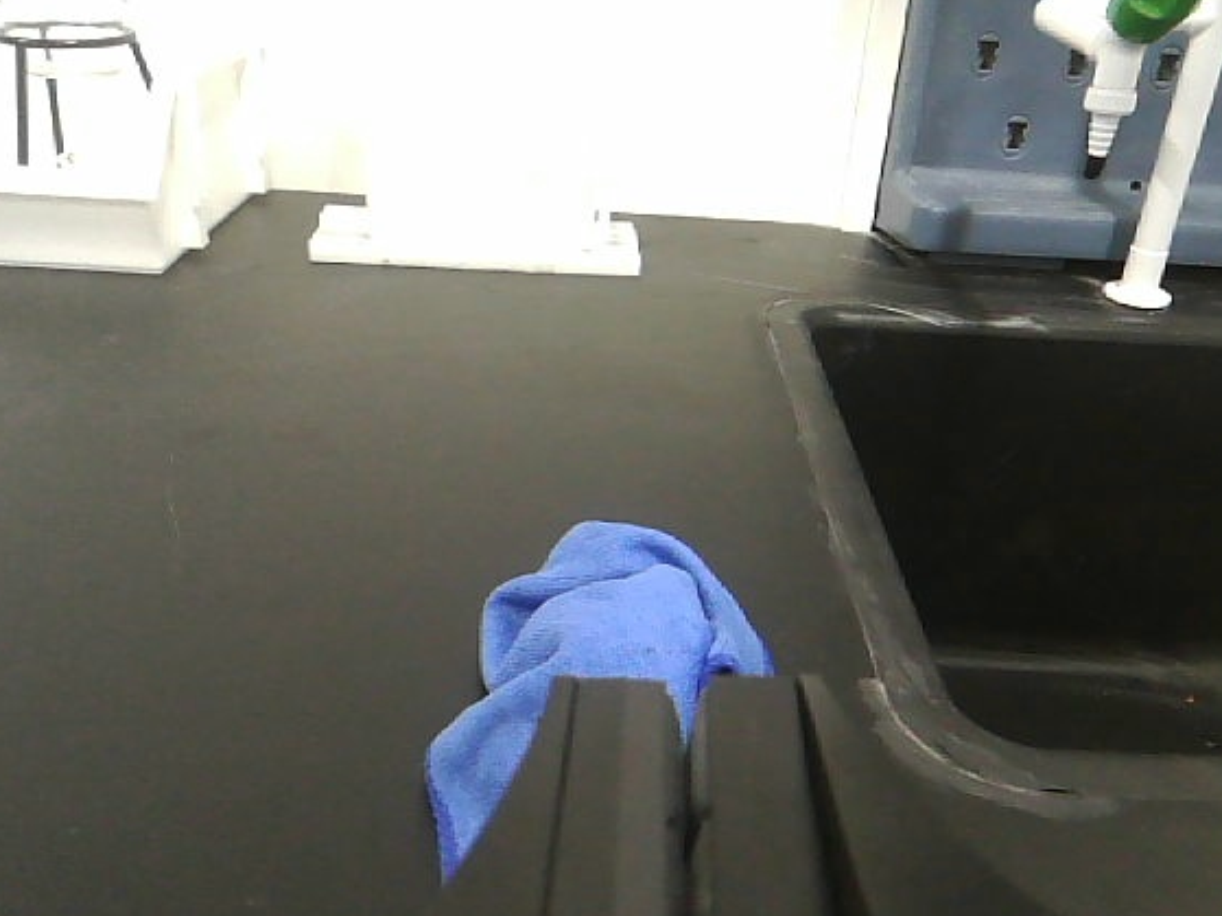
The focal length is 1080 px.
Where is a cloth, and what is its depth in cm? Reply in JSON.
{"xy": [602, 646], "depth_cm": 28.6}
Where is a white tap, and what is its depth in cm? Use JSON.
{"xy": [1172, 156], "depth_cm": 70.4}
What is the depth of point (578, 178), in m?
0.725
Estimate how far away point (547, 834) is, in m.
0.091
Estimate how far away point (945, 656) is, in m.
0.818
